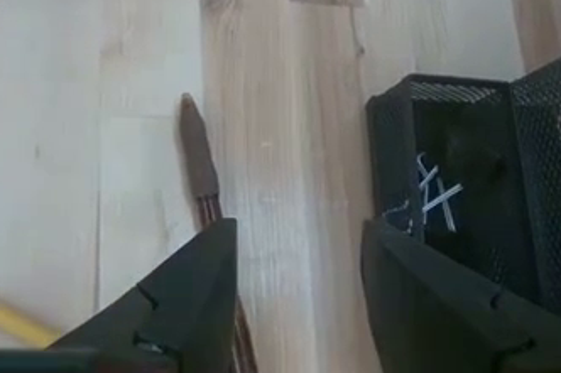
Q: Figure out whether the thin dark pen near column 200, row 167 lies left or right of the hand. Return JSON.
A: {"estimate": "left"}
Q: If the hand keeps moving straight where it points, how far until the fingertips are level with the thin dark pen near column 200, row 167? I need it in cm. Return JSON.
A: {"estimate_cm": 11.7}
